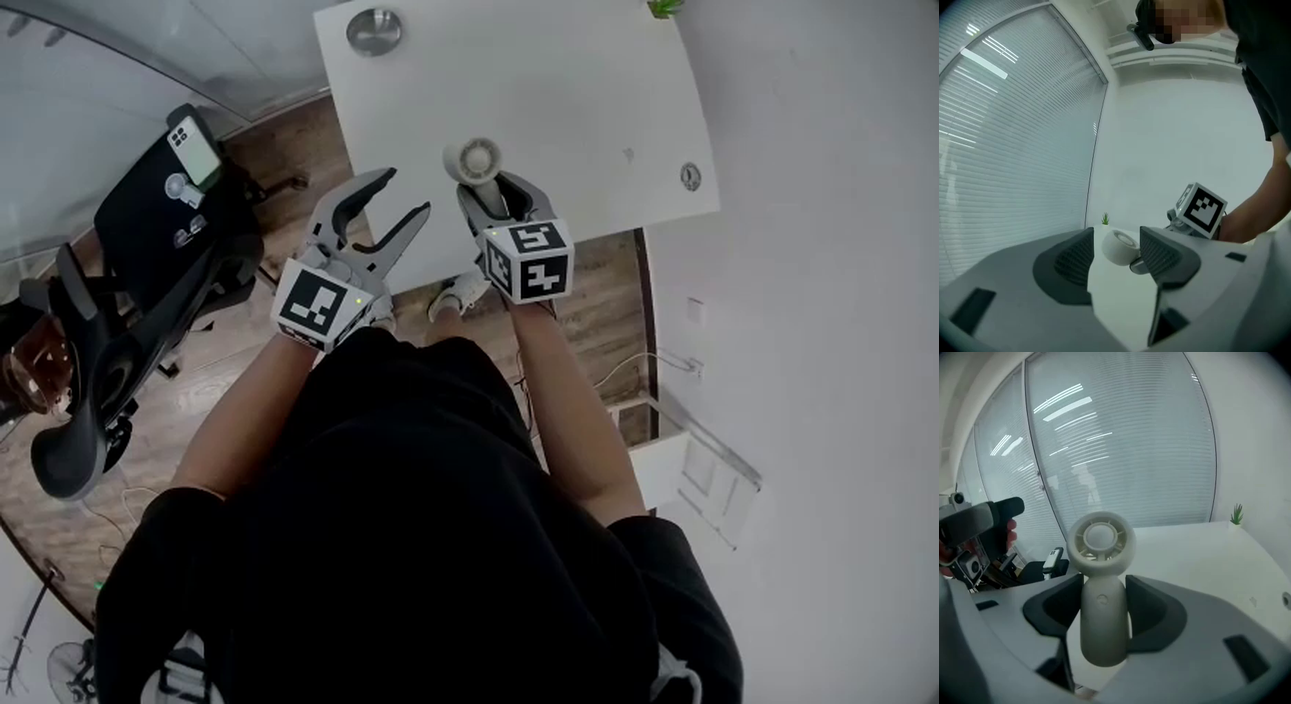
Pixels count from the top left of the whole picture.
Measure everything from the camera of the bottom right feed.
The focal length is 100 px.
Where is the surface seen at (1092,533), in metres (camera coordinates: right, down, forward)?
(-0.022, 0.005, 0.100)

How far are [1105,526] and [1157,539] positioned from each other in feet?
1.35

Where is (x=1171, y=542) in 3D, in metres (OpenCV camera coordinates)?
(0.247, 0.062, 0.427)

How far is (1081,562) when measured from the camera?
8.5cm

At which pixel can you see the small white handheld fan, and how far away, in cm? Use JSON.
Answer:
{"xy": [1102, 539], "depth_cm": 9.8}

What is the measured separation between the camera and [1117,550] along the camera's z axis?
0.10 meters

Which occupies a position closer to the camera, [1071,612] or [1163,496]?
[1071,612]

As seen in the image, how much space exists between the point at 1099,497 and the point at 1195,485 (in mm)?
583

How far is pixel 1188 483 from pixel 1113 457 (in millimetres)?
444

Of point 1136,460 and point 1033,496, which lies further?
point 1033,496

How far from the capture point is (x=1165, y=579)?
286 mm

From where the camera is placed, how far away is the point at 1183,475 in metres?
0.49

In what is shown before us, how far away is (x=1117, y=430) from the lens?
0.41m

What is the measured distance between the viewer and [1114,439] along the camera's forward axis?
438 mm

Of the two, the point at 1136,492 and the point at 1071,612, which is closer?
the point at 1071,612

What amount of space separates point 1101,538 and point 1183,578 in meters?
0.32

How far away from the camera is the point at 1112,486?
1.878ft

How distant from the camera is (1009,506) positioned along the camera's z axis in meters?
0.10
